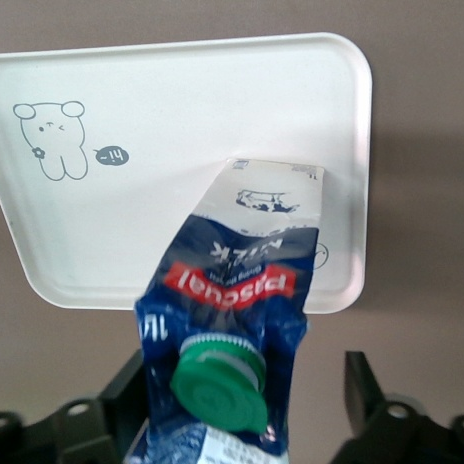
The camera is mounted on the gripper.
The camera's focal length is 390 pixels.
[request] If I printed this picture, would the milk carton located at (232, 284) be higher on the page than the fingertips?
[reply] yes
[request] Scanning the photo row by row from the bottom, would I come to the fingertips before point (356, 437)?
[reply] no
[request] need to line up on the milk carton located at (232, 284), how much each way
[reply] left: 0.6cm; up: 4.1cm
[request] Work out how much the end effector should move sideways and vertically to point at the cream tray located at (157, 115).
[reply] left: 8.2cm; up: 12.8cm
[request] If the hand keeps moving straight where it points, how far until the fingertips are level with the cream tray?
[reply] roughly 14.9cm
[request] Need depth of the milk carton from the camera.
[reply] roughly 13.9cm
